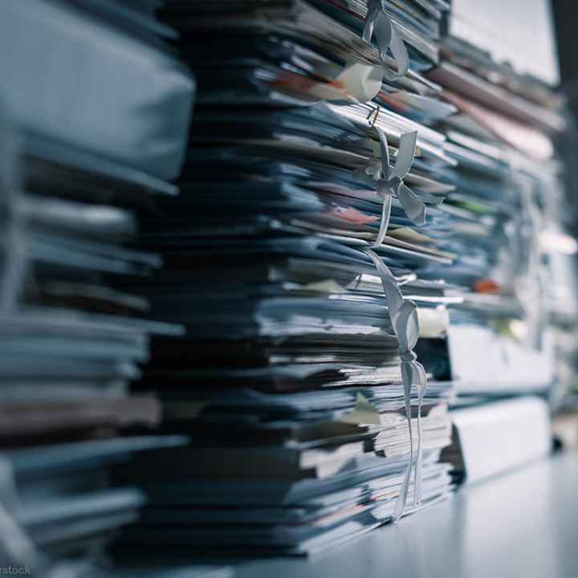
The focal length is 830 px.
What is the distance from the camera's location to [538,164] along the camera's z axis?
146cm

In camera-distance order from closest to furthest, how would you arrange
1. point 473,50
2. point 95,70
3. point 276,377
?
point 95,70 → point 276,377 → point 473,50

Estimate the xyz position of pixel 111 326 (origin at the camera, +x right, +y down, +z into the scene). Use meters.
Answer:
(-0.11, 0.02, 0.51)

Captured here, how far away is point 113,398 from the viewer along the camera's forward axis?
1.67ft

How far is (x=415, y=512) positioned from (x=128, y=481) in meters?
0.34

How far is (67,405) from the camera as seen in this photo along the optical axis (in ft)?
1.57

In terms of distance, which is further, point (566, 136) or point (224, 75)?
point (566, 136)

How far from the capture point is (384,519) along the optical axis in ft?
2.52

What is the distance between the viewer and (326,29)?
701 mm

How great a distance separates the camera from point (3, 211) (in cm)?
46

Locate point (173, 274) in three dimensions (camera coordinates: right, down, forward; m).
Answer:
(-0.09, -0.01, 0.67)

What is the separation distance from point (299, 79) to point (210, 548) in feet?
1.25

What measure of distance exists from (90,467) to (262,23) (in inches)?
14.6

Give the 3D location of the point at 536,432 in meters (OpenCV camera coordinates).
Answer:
(0.40, 0.23, 1.34)

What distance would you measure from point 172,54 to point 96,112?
0.38 ft

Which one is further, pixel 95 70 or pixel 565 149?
pixel 565 149

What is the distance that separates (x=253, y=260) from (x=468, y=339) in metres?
0.49

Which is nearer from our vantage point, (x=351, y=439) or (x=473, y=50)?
(x=351, y=439)

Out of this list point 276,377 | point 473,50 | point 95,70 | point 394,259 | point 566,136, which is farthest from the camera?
point 566,136

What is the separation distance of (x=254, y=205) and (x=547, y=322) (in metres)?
0.95

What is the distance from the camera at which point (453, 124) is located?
1.09m

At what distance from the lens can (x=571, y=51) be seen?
1.97 metres

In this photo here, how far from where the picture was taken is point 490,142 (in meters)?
1.22
